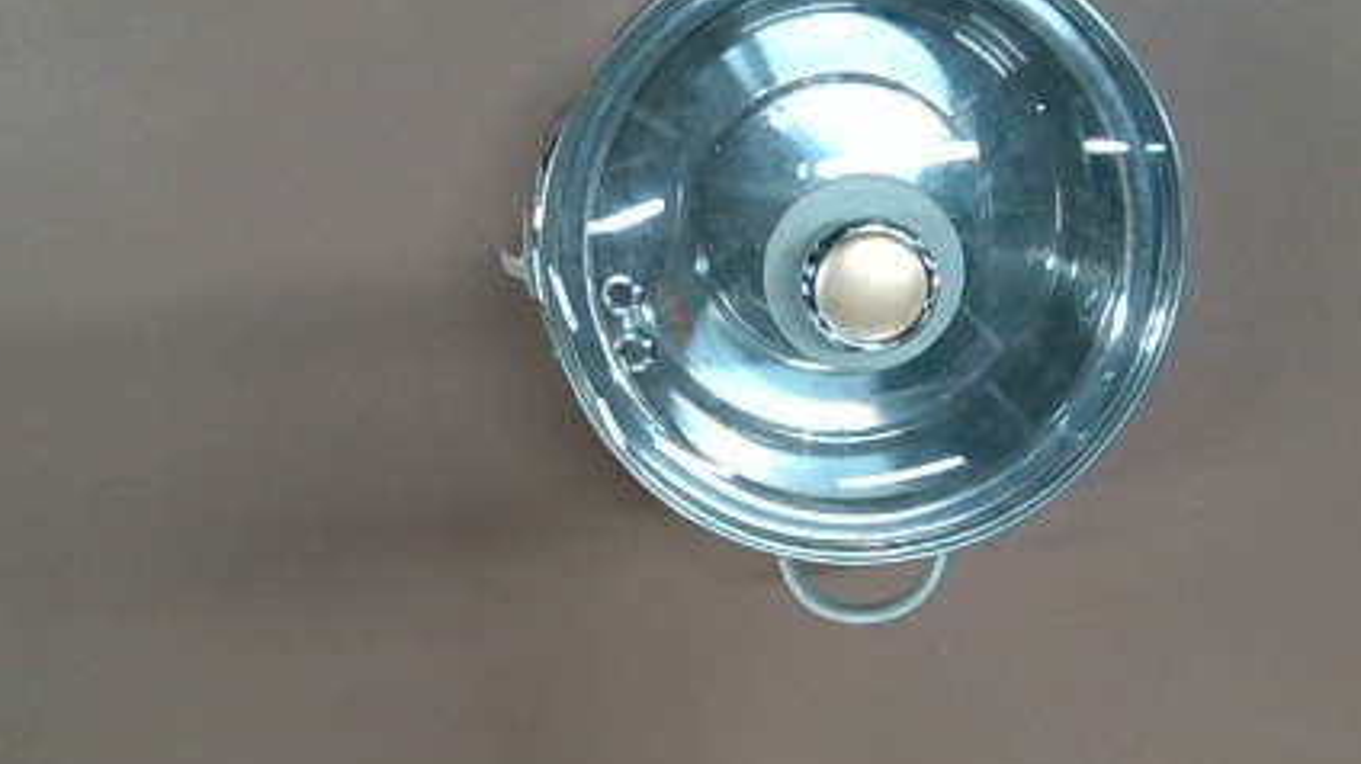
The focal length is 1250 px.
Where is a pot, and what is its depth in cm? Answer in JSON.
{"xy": [855, 229], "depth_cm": 41.0}
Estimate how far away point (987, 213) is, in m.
0.528
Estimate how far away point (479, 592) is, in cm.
63.5
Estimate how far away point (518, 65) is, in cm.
56.8
